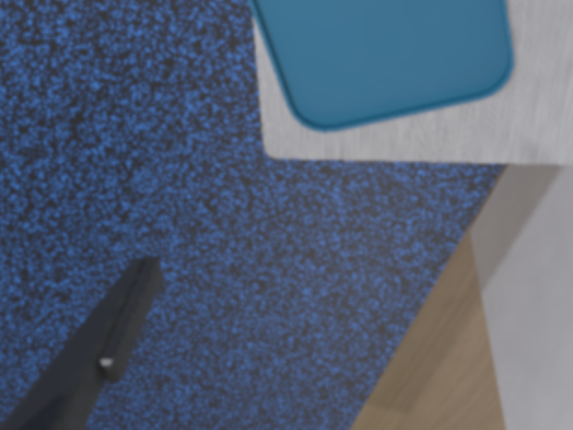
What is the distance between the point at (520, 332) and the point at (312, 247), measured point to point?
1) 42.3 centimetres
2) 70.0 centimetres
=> 2
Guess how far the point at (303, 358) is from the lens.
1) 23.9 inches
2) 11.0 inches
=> 1
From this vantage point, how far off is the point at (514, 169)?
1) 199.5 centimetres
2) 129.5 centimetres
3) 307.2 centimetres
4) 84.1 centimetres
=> 2
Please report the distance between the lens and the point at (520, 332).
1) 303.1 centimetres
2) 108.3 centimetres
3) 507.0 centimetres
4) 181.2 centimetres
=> 2
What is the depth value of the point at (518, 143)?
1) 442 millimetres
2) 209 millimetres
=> 1
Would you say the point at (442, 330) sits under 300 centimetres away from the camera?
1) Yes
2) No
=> 1
